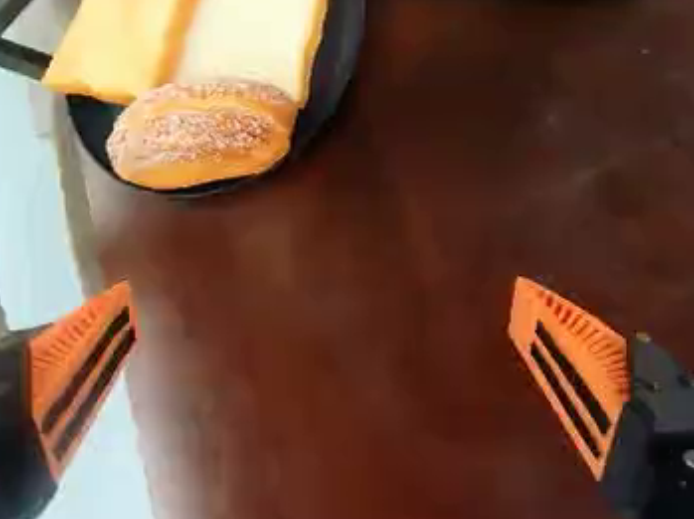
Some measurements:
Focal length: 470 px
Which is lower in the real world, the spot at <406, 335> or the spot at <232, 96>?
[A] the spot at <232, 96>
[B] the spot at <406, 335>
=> [B]
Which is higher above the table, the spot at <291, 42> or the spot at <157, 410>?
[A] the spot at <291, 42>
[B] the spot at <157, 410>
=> [A]
